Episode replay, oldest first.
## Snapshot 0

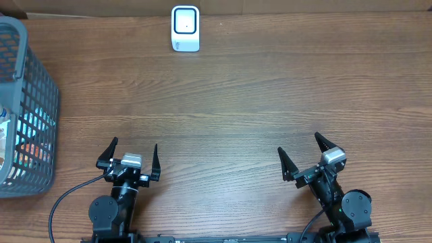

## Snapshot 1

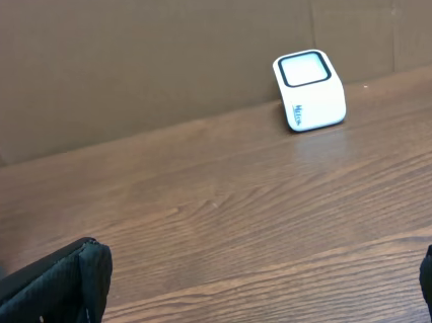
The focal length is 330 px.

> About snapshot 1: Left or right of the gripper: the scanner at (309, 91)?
right
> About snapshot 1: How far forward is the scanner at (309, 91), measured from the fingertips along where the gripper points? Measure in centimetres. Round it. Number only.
39
